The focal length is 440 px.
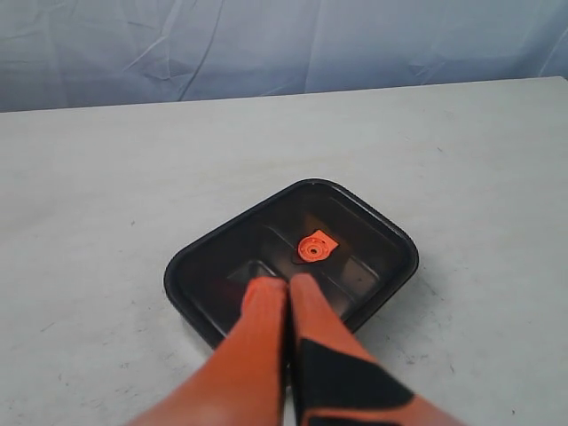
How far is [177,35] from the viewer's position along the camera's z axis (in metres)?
0.648

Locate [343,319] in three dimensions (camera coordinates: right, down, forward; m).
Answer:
(0.049, 0.100, 0.347)

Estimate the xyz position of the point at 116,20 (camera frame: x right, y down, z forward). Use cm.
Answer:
(-22.9, -23.8, 60.8)

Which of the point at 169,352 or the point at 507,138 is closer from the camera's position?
the point at 169,352

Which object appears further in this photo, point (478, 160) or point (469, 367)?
point (478, 160)

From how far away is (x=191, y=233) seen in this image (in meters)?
0.481

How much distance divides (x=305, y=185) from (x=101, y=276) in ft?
0.729

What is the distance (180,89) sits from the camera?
712 mm

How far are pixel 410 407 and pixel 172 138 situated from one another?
0.566 meters

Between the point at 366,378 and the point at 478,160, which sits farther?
the point at 478,160

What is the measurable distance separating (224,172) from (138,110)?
172 millimetres

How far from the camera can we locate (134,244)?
18.10 inches

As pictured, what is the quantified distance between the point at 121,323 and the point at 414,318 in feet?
0.929

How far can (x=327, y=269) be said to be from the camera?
0.387 m

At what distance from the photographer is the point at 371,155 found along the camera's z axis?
0.631 metres

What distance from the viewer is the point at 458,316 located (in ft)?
1.494

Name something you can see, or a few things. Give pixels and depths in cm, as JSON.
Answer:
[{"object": "lid", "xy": [372, 234], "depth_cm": 41.3}]

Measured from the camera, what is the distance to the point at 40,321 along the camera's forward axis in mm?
387
